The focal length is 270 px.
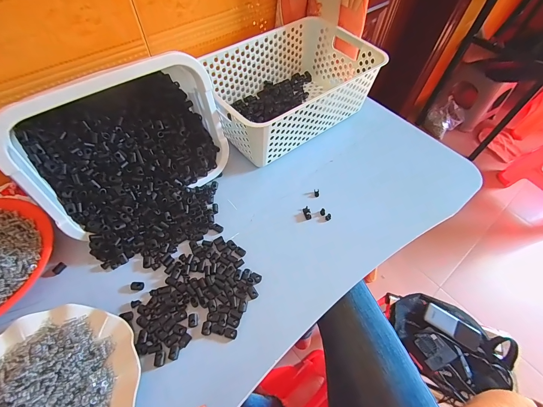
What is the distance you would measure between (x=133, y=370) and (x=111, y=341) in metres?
0.042

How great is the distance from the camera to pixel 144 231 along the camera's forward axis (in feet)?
1.275

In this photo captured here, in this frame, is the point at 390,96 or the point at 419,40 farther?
the point at 390,96

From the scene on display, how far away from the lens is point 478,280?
1.522 metres

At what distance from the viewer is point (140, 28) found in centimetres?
41.6

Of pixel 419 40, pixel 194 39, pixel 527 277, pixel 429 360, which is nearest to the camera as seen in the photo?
pixel 194 39

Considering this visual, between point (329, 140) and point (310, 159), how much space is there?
2.43 inches

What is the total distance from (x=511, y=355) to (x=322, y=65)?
2.566 ft

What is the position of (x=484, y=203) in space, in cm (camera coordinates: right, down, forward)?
(105.5, -0.1, 134.7)

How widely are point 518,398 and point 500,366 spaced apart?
0.467 meters

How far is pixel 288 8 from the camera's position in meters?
0.526

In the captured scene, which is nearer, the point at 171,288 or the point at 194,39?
the point at 171,288

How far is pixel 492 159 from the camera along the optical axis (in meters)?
1.372

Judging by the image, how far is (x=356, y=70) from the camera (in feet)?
1.762

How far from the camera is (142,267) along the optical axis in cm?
37.5

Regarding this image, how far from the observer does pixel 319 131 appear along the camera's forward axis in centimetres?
51.5

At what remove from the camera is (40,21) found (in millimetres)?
344

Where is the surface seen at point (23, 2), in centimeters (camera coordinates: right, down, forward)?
(-29.6, -24.1, 32.6)

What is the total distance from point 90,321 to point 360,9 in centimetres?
65.9

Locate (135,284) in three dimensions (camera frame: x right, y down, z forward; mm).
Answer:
(-179, 107, 358)

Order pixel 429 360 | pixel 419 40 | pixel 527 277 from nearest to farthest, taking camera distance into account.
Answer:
pixel 429 360
pixel 419 40
pixel 527 277

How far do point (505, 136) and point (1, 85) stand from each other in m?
1.934

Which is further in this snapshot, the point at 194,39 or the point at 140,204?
the point at 194,39
